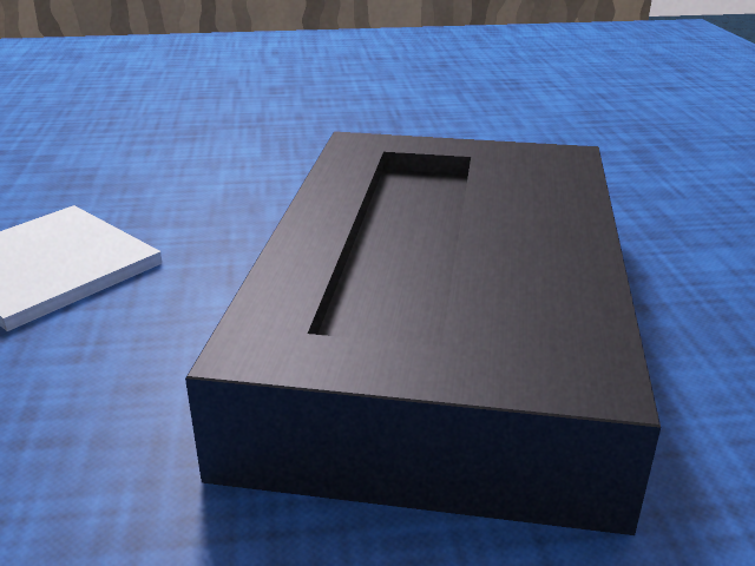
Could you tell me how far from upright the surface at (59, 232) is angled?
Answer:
90 degrees
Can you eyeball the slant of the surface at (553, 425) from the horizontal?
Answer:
90 degrees
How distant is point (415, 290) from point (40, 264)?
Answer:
6 inches
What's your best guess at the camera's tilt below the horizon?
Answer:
31 degrees
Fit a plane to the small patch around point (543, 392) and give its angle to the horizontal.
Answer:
0 degrees
